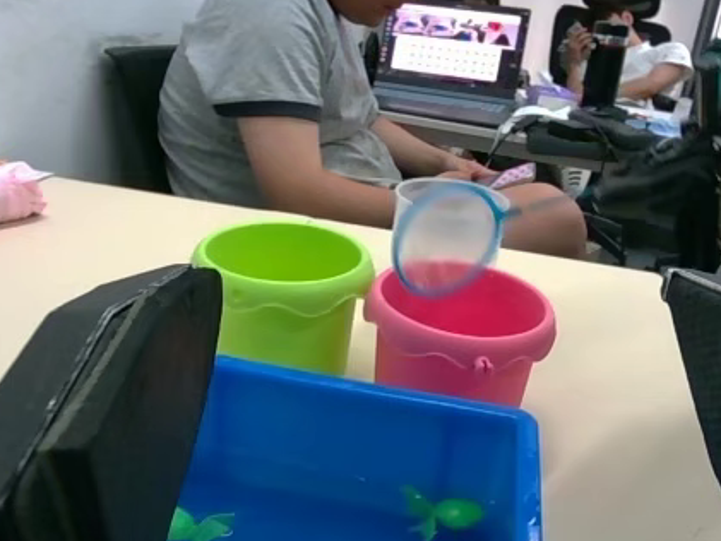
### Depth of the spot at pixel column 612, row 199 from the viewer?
about 451 millimetres

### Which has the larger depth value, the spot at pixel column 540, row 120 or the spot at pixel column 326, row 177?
the spot at pixel column 540, row 120

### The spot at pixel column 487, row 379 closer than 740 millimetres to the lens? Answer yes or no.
yes

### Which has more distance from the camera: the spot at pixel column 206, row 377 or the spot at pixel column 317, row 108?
the spot at pixel column 317, row 108

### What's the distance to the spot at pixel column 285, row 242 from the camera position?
about 506 millimetres

